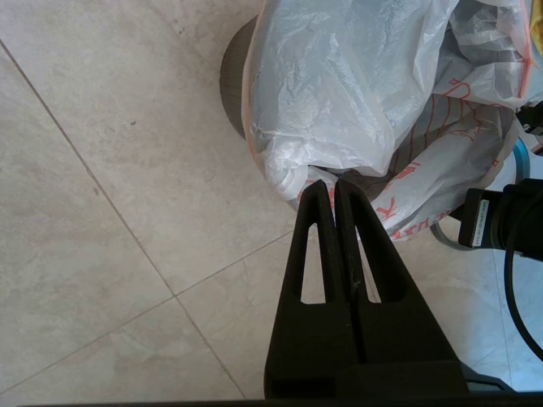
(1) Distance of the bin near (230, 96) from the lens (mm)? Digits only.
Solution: 504
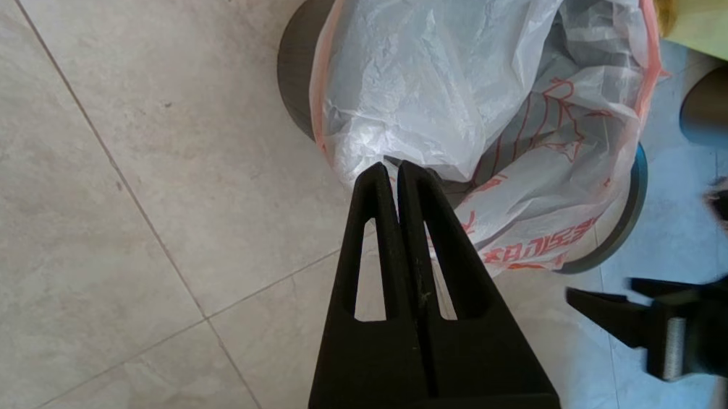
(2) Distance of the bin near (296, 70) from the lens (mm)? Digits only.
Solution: 498
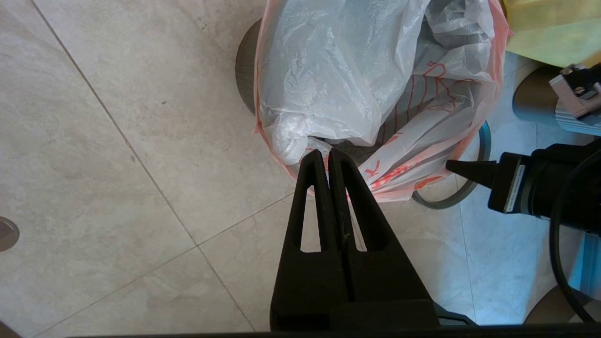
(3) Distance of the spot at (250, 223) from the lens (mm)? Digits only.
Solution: 595
